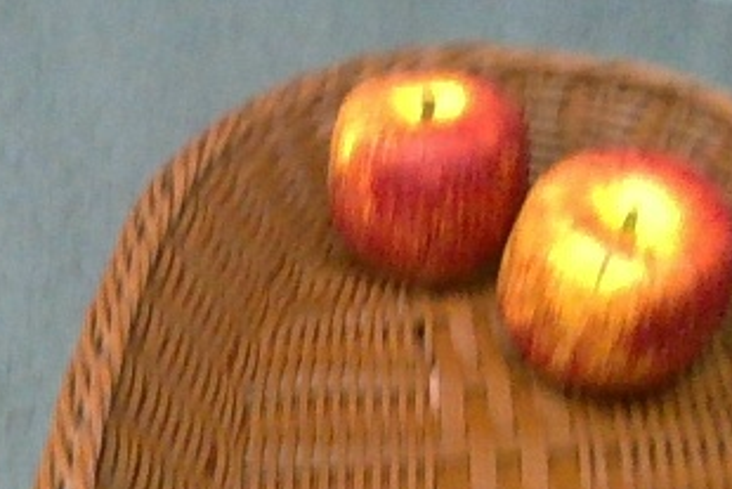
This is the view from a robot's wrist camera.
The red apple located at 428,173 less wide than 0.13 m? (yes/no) Yes.
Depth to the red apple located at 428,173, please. The camera is 0.294 m from the red apple located at 428,173.
